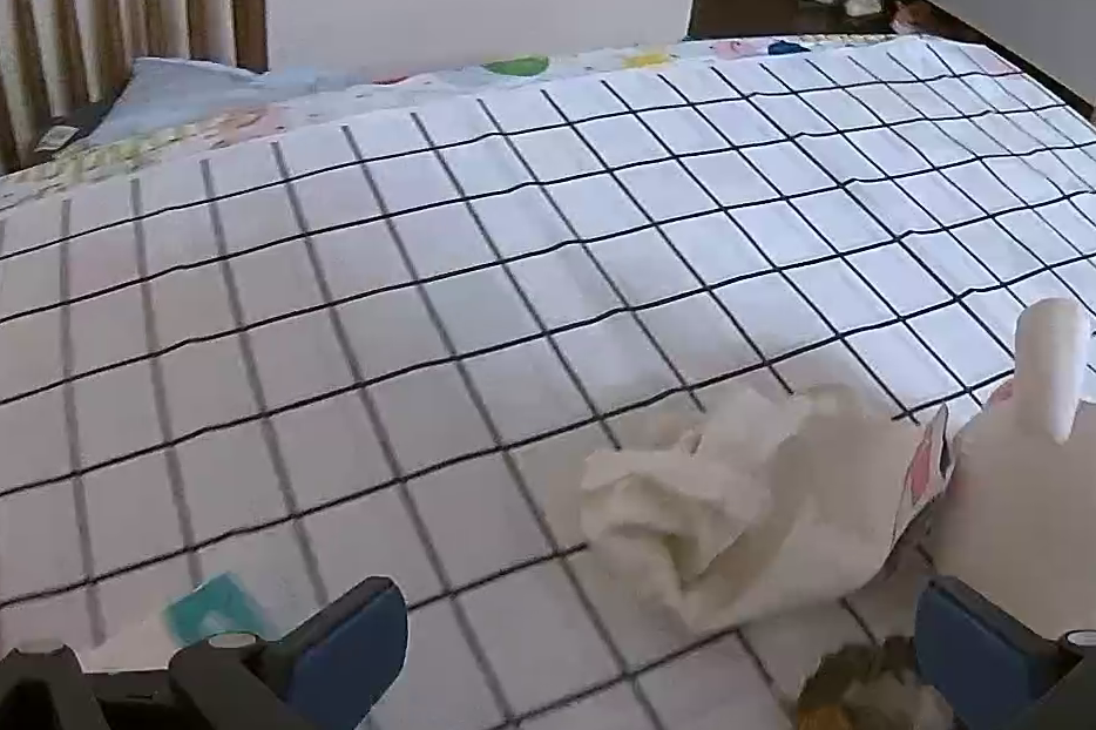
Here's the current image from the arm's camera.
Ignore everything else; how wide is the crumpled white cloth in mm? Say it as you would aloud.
One hundred thirteen millimetres.
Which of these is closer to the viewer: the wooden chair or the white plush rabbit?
The white plush rabbit.
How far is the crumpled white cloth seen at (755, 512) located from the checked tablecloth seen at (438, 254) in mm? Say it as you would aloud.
One hundred ninety-three millimetres.
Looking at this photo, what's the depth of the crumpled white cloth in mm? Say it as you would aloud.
Two hundred fifty-seven millimetres.
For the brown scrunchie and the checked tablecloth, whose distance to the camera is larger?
The checked tablecloth.
